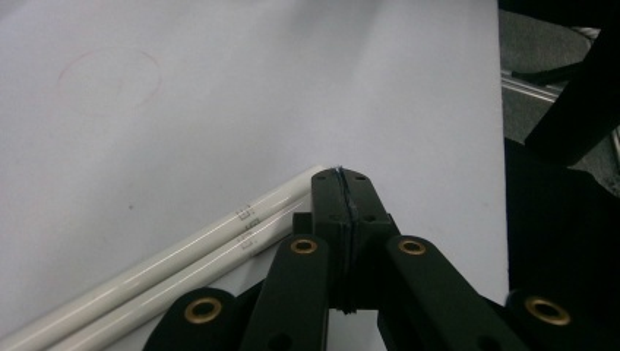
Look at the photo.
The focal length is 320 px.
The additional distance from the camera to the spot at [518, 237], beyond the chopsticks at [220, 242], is 9 cm.
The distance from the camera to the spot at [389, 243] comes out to 7 cm.
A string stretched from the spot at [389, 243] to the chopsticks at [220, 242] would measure 6 cm.
